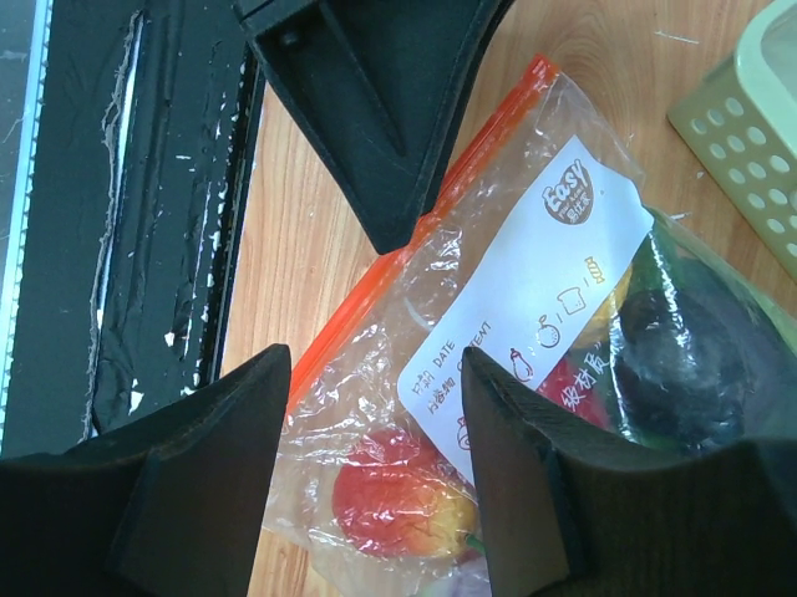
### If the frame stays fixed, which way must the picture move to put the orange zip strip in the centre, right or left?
left

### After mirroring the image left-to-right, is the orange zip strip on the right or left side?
left

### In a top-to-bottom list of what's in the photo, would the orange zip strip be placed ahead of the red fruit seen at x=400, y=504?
yes

